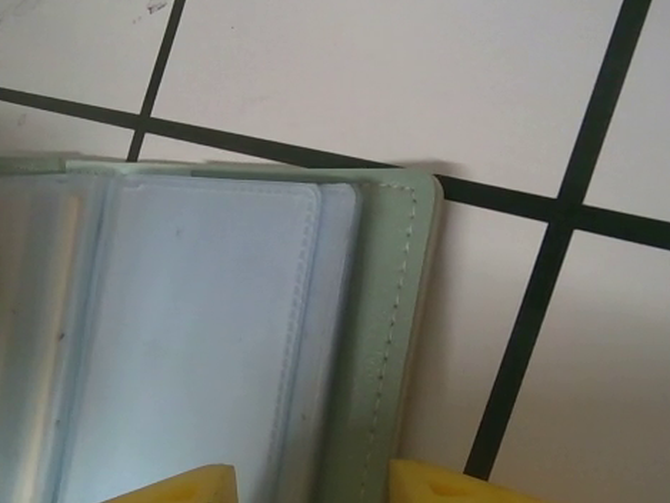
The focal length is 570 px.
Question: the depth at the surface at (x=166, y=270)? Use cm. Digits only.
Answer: 11.5

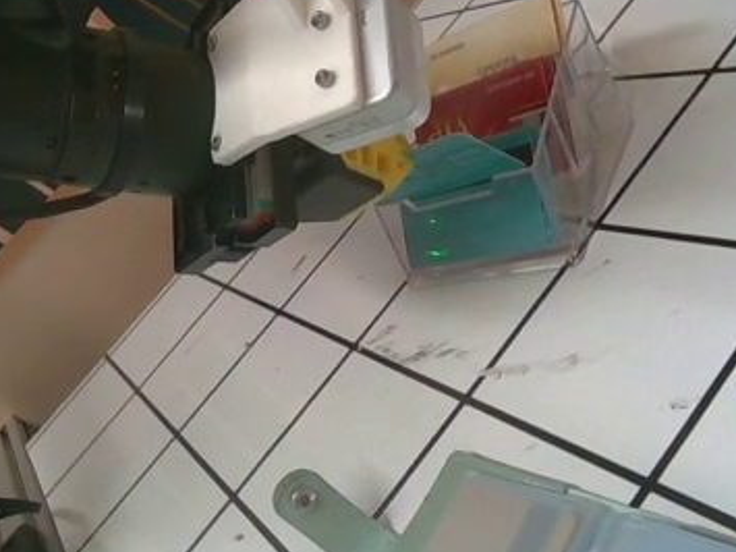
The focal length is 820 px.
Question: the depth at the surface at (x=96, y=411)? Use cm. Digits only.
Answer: 60.9

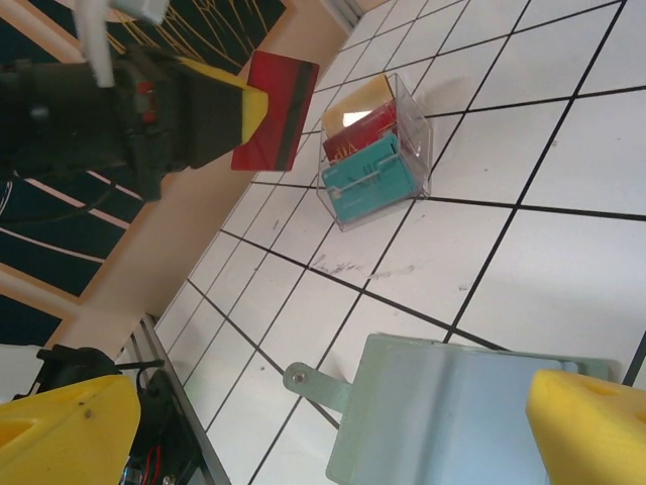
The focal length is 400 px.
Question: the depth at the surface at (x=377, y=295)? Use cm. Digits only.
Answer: 33.5

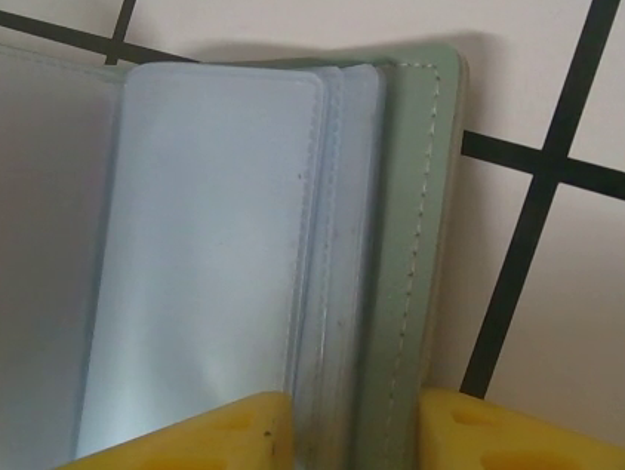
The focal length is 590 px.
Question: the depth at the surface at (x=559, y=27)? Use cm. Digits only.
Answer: 8.7

